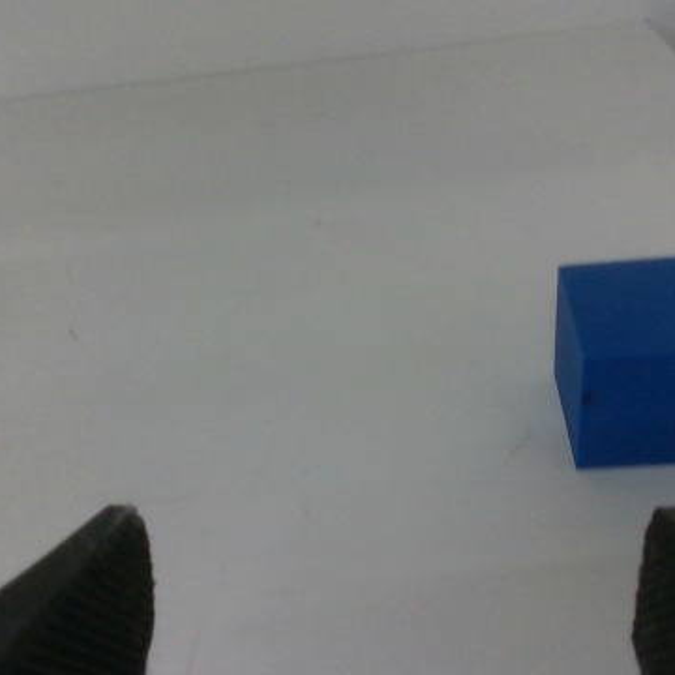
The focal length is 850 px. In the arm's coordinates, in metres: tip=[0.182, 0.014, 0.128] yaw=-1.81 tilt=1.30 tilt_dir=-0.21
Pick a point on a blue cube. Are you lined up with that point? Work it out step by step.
Blue cube: at (653, 360)
Where the gripper would land if it went straight down: below the picture
Gap right in the picture ≈ 0.077 m
Gap up in the picture ≈ 0.126 m
Picture right, in the arm's axes = (cos(yaw), sin(yaw)) = (cos(-1.81), sin(-1.81)) = (-0.237, -0.972)
Picture up, in the arm's axes = (-sin(yaw), cos(yaw)) = (0.972, -0.237)
Move = gap right × picture right + gap up × picture up = 0.077 × (-0.237, -0.972) + 0.126 × (0.972, -0.237) = (0.104, -0.105) m
New position = tip + move = (0.182, 0.014) + (0.104, -0.105) = (0.286, -0.091) m
Length of the move = √(0.104² + (-0.105)²) = 0.148 m
Lined up (within 0.02 m)? 0.148 ≥ 0.02, so no
